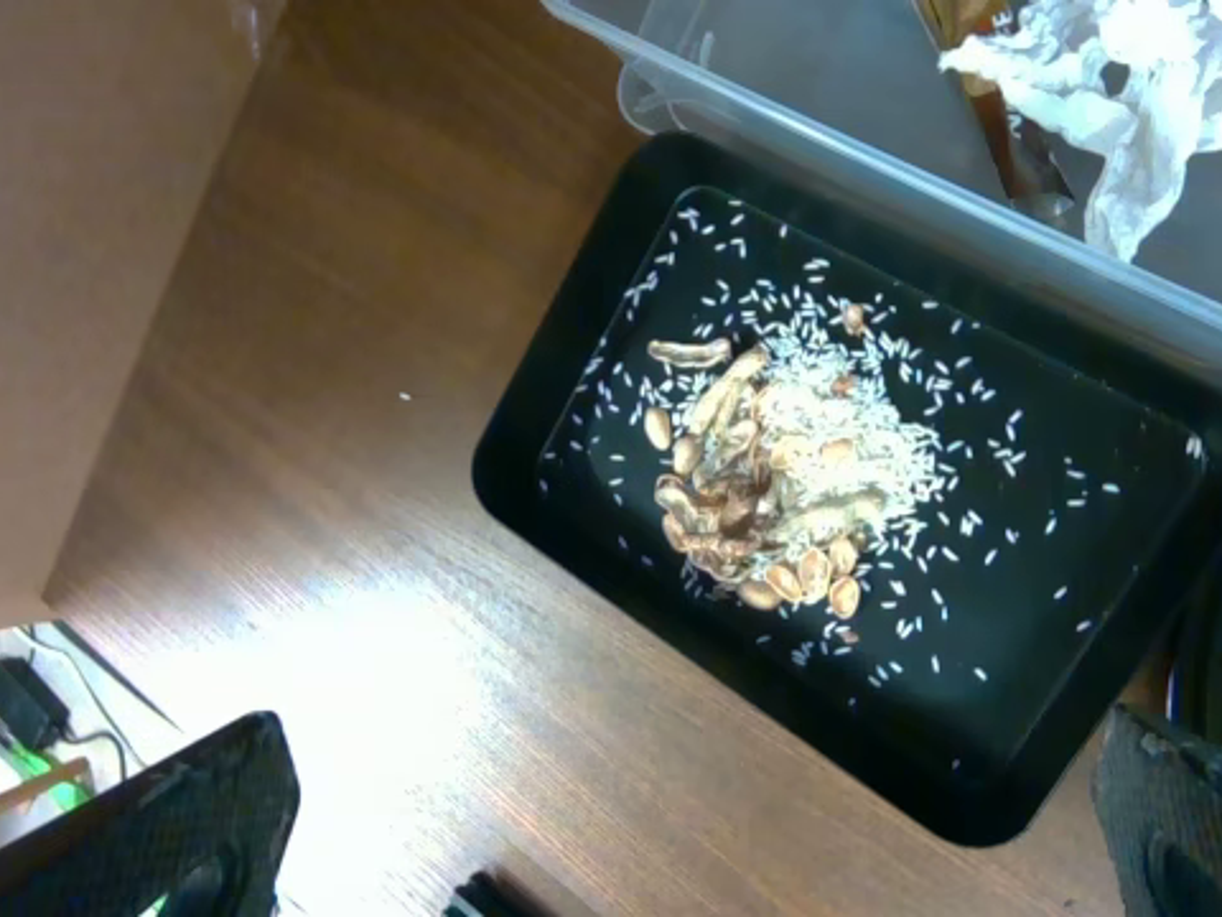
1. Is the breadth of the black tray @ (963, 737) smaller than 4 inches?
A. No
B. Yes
A
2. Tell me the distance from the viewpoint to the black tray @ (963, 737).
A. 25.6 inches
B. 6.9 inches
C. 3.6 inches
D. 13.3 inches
D
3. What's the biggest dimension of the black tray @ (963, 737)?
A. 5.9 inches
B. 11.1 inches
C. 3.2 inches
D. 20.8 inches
B
